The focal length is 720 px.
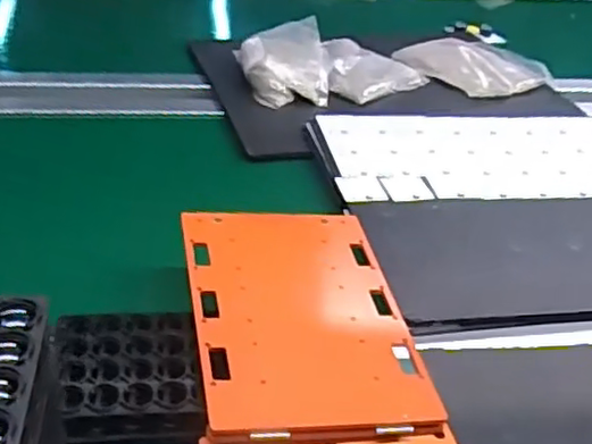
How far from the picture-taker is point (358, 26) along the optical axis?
4.787ft

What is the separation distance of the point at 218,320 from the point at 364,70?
0.560 m

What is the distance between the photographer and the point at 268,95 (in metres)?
0.935

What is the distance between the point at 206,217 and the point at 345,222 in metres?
0.125

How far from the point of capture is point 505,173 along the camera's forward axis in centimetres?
82.0

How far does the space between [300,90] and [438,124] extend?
179 millimetres

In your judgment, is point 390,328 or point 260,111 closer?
point 390,328

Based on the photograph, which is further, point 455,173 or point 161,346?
point 455,173

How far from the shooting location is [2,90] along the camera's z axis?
87.9 centimetres

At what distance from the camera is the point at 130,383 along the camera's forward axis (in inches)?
19.73

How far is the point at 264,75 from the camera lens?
94.1 centimetres

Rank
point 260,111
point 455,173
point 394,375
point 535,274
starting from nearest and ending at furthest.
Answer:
point 394,375 < point 535,274 < point 455,173 < point 260,111

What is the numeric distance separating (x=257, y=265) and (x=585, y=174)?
1.502 ft

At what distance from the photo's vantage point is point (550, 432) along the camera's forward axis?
52.8cm

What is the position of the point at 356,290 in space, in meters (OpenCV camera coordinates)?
(0.047, 0.054, 0.576)

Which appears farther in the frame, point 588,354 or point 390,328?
point 588,354

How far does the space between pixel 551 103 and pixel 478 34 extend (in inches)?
9.99

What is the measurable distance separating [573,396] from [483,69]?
59.0 cm

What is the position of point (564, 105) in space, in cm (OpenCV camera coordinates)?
(37.4, -16.3, 104.1)

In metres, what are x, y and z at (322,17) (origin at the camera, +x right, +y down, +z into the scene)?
(0.050, -0.402, 1.444)

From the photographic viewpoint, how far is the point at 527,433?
20.61 inches

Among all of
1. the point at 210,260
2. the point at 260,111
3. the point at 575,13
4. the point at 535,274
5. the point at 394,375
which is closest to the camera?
the point at 394,375

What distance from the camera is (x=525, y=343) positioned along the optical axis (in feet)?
2.012
